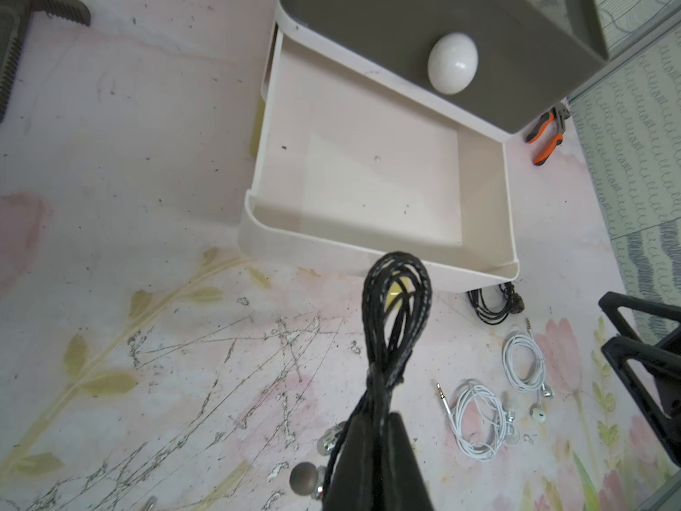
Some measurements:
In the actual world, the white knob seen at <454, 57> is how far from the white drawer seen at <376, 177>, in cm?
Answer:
10.6
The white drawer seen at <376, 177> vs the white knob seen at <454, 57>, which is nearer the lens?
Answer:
white knob
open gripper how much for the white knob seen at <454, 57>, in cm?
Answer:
2.8
